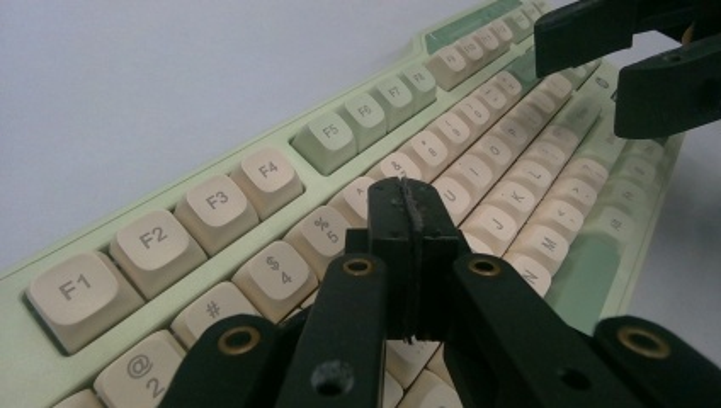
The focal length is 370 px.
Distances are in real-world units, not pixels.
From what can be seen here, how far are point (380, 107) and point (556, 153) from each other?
8.6 cm

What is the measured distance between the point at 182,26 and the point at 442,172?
17.2cm

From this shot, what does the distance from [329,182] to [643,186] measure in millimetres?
149

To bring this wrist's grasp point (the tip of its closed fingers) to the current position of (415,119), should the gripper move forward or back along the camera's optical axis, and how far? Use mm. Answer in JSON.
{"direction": "forward", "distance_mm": 47}

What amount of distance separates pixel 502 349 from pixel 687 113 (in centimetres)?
10.0

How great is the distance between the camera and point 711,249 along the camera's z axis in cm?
20.7

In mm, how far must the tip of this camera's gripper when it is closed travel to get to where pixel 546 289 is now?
60

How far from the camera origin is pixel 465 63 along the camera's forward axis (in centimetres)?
18.3

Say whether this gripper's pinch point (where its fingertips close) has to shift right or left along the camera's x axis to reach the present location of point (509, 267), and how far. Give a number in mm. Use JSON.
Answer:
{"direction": "right", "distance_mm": 19}

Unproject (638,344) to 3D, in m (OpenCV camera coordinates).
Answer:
(0.043, 0.021, 0.056)

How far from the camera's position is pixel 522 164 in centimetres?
15.9

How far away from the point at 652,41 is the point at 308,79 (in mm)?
354

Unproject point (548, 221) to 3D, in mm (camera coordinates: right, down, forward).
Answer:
(73, 7, 143)

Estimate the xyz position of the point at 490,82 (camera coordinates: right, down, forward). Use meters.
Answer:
(0.064, -0.060, 0.180)

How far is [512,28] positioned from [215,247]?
0.691 ft

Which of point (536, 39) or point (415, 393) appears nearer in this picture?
point (415, 393)

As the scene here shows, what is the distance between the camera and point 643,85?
103 millimetres

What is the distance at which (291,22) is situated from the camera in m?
0.236

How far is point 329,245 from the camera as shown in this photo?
0.109 meters

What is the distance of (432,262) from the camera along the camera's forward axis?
0.077m

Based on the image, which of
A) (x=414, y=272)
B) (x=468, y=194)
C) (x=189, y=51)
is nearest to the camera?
(x=414, y=272)

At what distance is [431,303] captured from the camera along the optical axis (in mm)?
79

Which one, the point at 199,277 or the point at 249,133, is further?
the point at 249,133

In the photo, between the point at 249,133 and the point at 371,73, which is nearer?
the point at 249,133

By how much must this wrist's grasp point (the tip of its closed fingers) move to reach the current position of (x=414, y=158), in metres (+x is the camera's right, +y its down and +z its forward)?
(0.010, -0.019, 0.027)

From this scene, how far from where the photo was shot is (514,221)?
5.44 inches

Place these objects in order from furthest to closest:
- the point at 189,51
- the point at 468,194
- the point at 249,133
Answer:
1. the point at 189,51
2. the point at 249,133
3. the point at 468,194
